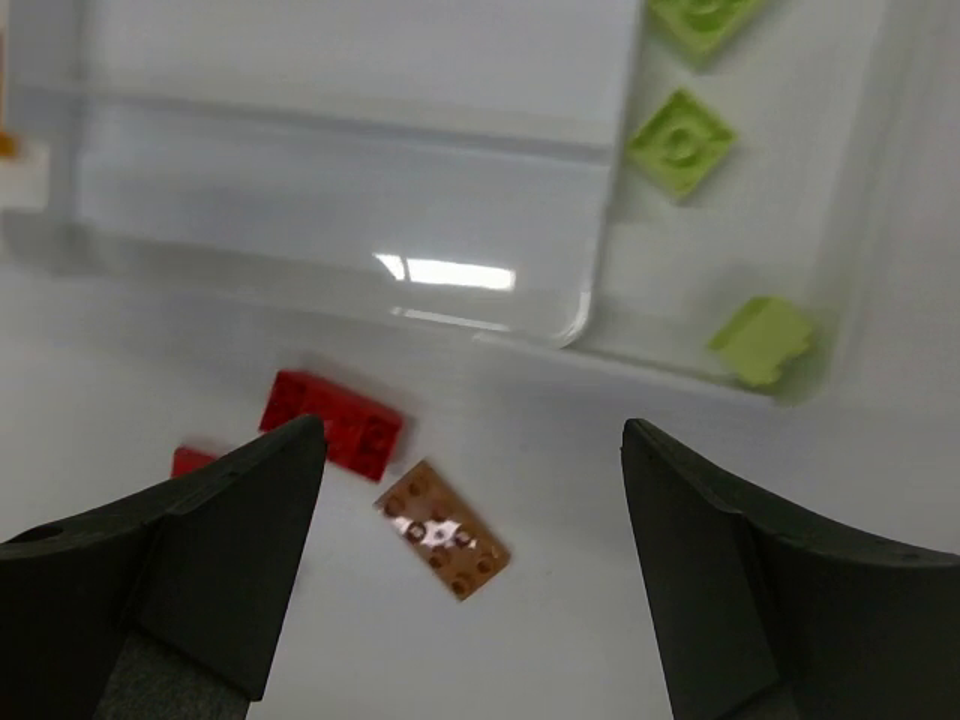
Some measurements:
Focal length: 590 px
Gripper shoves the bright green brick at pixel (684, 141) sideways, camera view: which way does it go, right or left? right
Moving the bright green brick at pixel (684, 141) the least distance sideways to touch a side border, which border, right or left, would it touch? right
